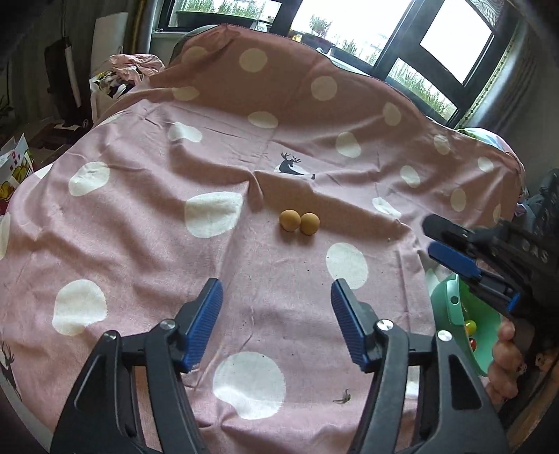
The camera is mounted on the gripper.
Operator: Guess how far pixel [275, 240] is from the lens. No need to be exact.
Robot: around 10 inches
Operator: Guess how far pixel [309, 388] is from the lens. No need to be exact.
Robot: around 7 inches
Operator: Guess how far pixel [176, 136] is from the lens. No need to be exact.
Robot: around 12 inches
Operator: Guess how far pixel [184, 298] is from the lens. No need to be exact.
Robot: around 6 inches
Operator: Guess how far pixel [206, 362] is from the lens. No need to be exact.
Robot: around 6 inches
